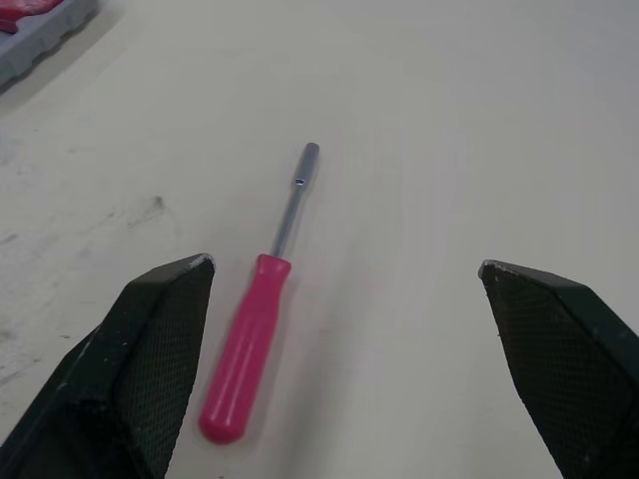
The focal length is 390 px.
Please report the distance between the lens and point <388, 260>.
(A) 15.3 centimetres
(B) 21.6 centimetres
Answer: (B)
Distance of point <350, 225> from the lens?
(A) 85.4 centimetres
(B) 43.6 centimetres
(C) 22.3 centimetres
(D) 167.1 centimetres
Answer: (C)
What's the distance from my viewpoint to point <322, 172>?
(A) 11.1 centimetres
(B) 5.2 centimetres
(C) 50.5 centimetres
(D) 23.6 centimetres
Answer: (D)
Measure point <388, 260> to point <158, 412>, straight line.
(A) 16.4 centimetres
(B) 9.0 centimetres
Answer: (A)
